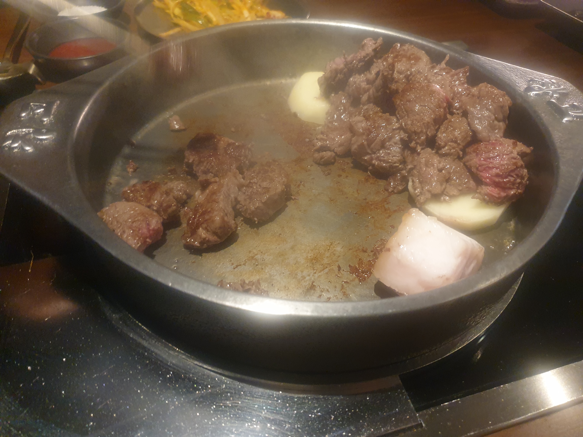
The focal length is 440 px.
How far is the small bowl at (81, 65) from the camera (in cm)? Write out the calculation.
Edge pixels: (41, 74), (117, 43)
Actual size: about 8.1 cm
Size in the image = sqrt((117 - 41)^2 + (74 - 43)^2) = 82 px
Depth = focal length * actual size / size in the image = 440 * 8.1 / 82 = 43.5 cm
